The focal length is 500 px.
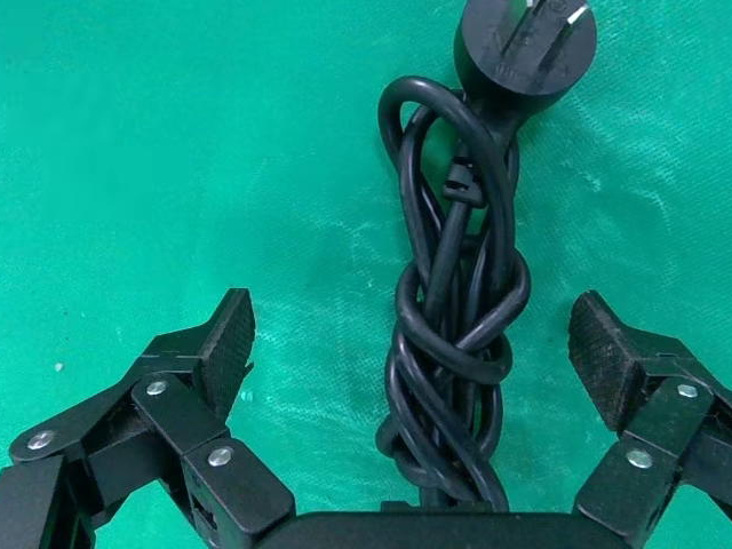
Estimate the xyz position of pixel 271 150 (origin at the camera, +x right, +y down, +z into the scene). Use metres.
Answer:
(-0.031, -0.041, 0.165)

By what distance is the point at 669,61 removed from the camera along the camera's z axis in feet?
0.479

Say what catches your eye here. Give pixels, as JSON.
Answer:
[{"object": "data cable", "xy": [456, 333]}]

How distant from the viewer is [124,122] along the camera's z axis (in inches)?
6.75

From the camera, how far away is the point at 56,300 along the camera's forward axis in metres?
0.186

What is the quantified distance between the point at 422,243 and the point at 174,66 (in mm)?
101

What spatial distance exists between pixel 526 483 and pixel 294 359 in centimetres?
9.4

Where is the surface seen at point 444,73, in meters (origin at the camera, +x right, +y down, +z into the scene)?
(0.024, -0.062, 0.153)

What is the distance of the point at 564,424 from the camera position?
0.556 ft

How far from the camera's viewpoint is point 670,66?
0.146 meters

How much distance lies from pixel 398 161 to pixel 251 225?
57mm

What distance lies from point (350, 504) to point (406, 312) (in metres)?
0.089

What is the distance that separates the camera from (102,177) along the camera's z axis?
0.176 meters

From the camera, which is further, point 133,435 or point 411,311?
point 411,311

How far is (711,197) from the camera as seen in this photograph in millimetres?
150

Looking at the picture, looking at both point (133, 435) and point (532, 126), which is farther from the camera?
point (532, 126)

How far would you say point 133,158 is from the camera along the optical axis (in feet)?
0.567
